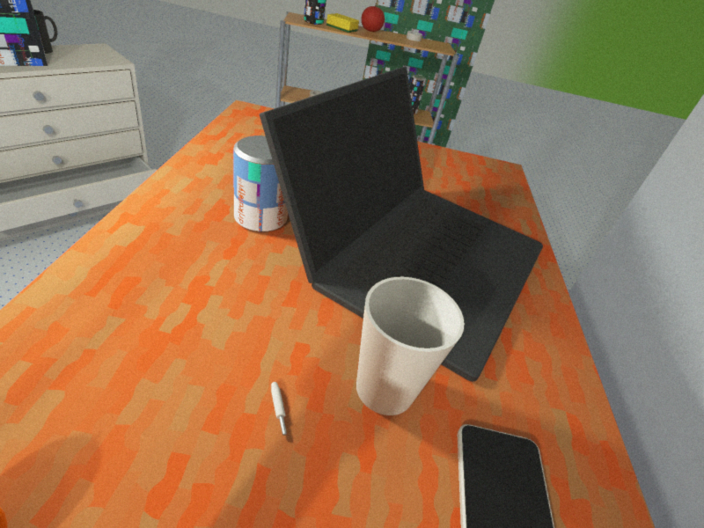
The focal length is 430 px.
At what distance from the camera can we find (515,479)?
0.371m

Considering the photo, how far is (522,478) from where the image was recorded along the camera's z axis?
37.3cm

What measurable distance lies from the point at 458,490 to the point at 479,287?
0.869 ft

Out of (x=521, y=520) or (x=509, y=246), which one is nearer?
(x=521, y=520)

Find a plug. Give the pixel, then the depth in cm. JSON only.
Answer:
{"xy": [278, 406], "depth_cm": 38.6}

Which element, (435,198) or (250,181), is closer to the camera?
(250,181)

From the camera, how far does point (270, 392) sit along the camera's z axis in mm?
404

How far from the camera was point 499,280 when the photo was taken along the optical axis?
578 millimetres

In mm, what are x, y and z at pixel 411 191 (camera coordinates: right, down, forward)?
(97, -119, 699)

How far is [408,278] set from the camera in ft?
1.277

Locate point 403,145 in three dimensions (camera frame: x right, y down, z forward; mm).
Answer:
(80, -184, 666)

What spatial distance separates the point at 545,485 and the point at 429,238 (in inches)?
13.70

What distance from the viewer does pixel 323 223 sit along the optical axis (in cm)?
51.8

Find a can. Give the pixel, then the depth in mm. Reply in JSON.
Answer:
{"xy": [257, 187], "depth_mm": 539}

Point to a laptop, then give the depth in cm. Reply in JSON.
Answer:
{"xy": [389, 212], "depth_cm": 64.7}

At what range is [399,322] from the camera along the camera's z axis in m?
0.416

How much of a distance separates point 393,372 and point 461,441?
0.341 feet

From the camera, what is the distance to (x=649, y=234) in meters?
0.866

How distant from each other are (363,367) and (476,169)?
0.611 metres

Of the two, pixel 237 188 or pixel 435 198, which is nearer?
pixel 237 188

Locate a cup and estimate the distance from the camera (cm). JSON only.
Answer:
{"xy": [408, 324], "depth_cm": 41.5}
